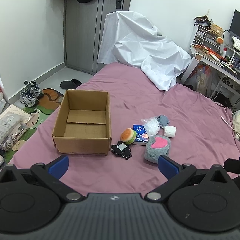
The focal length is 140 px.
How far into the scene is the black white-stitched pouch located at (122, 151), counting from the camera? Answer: About 16.2 inches
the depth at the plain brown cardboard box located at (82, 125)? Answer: About 18.4 inches
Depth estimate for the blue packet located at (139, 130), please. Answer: About 18.3 inches
